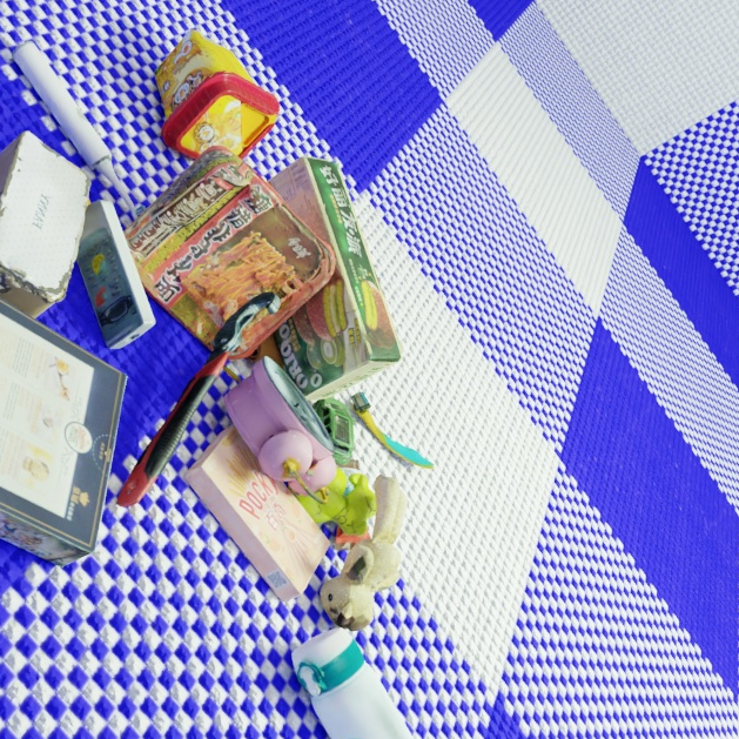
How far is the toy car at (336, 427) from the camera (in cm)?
116.6
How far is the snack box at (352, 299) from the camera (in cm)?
115.3
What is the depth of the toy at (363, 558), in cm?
106.2
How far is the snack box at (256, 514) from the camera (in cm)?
103.2
